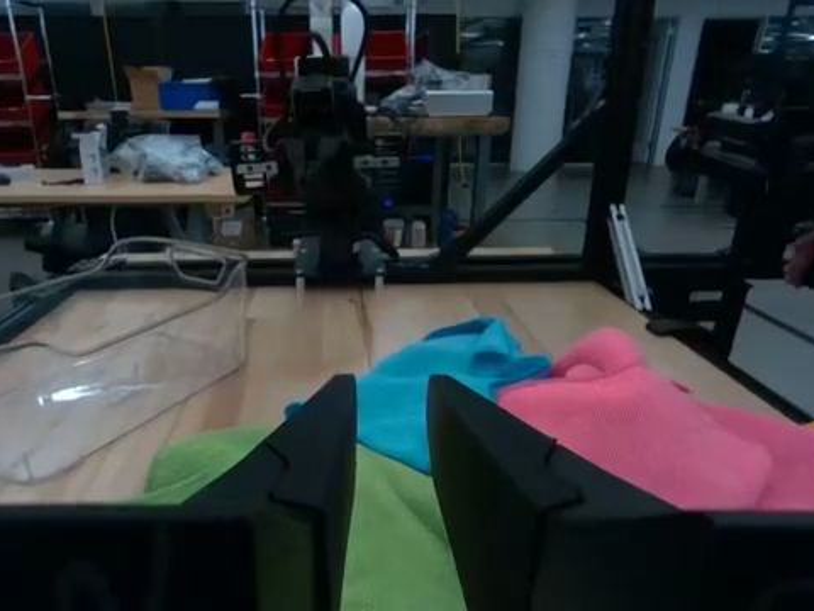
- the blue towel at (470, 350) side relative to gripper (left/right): Right.
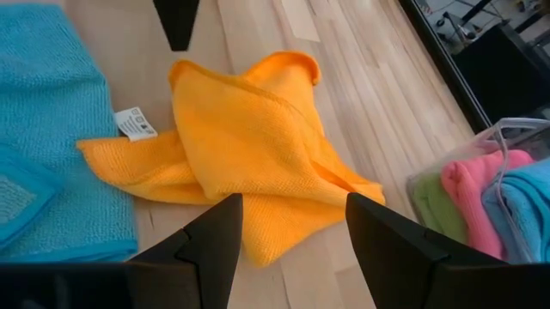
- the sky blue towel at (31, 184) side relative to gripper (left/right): Left.
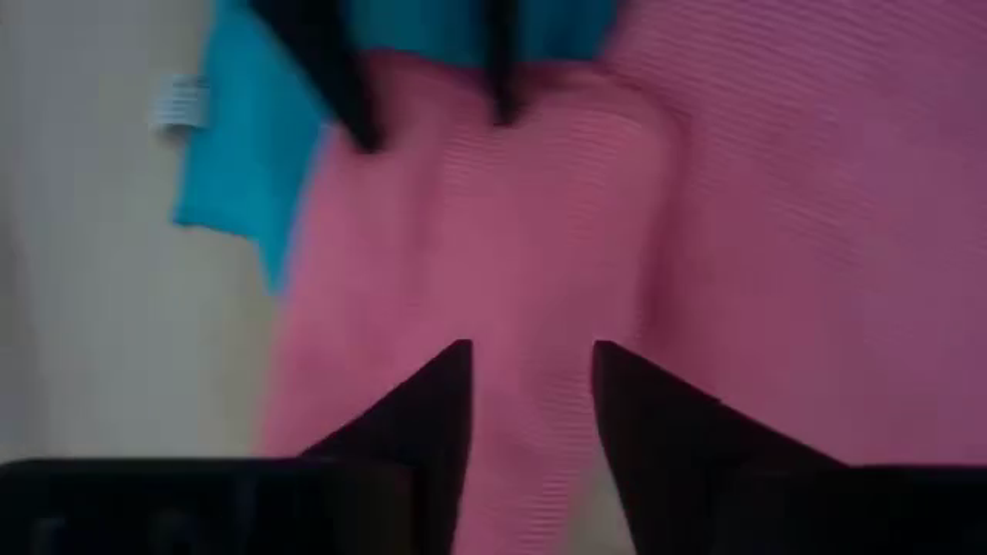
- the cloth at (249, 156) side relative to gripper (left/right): Left.
